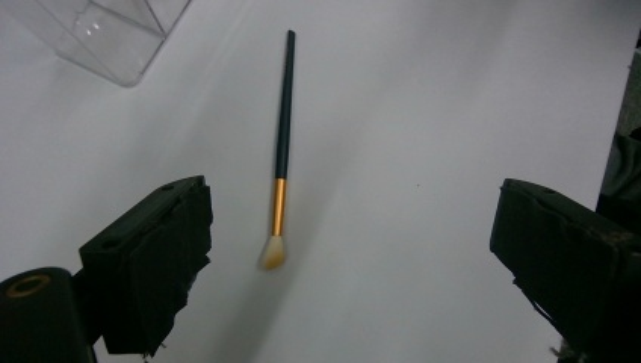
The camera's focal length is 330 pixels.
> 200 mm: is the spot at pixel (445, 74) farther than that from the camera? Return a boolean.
true
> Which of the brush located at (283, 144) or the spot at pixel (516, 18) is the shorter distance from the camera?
the brush located at (283, 144)
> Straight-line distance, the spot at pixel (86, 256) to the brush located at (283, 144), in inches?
6.3 in
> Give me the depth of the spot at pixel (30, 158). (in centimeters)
20.0 cm
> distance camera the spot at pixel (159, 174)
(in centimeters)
20.6 cm
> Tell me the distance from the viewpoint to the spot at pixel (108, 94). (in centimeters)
21.2 cm
